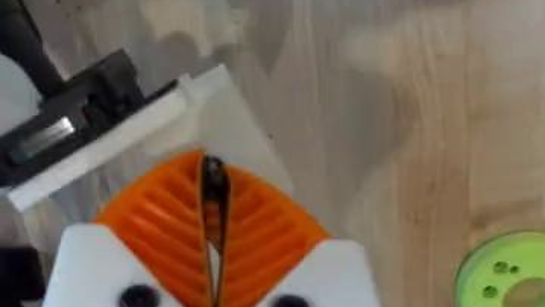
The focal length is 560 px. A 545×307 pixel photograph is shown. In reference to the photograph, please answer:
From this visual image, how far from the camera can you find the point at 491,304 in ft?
1.295

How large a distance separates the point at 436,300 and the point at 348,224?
8.8cm

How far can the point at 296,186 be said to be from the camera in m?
0.391

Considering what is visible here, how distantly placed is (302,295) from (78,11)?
281 mm

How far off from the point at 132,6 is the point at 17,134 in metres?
0.203

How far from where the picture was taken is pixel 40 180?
0.599ft

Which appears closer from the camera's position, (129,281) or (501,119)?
(129,281)

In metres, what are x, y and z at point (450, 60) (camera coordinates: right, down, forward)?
(0.109, -0.058, 0.367)

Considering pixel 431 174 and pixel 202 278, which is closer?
pixel 202 278

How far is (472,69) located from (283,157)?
130 millimetres

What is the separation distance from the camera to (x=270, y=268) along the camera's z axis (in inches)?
6.31

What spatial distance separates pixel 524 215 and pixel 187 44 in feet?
0.830

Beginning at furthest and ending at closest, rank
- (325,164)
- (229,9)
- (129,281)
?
(325,164) → (229,9) → (129,281)

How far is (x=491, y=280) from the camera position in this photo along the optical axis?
39.0cm

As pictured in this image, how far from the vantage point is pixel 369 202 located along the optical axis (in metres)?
0.394

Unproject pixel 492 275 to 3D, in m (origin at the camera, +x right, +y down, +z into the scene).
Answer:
(0.145, 0.082, 0.389)

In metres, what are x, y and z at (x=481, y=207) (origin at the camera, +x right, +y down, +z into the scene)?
(0.140, 0.037, 0.396)

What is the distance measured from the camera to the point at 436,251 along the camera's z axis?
0.405m

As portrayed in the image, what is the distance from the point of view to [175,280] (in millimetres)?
147

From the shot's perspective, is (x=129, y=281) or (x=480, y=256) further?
(x=480, y=256)

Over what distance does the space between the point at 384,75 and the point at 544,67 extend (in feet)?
0.313

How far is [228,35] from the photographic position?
1.184 ft

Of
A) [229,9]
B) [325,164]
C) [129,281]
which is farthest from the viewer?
[325,164]
